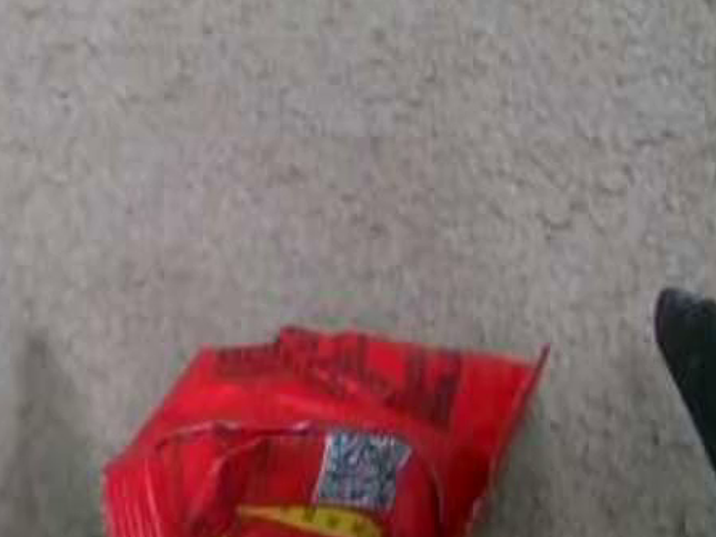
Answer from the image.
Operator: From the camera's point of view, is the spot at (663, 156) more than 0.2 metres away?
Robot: No
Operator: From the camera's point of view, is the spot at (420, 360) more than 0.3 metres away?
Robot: No
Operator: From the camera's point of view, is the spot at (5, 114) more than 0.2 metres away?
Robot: No
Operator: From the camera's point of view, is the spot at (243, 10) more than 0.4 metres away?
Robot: No
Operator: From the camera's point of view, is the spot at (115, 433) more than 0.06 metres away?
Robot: Yes
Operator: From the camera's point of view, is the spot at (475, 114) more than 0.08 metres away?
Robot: Yes
